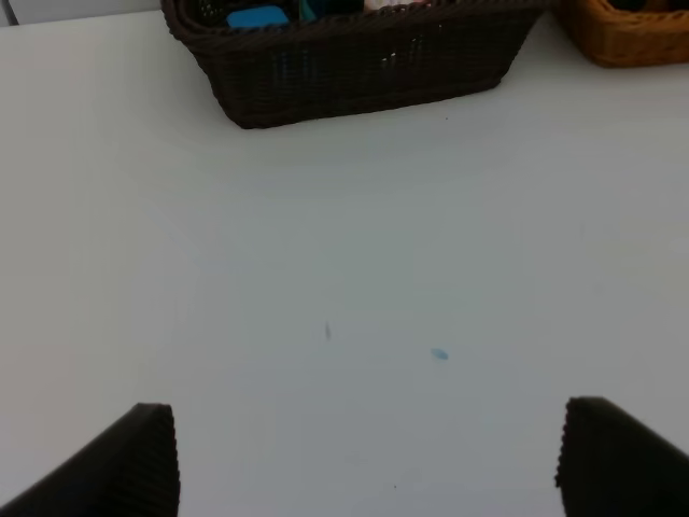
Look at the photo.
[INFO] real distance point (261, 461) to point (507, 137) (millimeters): 333
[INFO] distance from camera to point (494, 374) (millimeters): 398
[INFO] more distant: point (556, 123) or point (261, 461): point (556, 123)
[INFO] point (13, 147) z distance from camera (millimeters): 523
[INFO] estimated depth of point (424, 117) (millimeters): 558
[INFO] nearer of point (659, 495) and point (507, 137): point (659, 495)
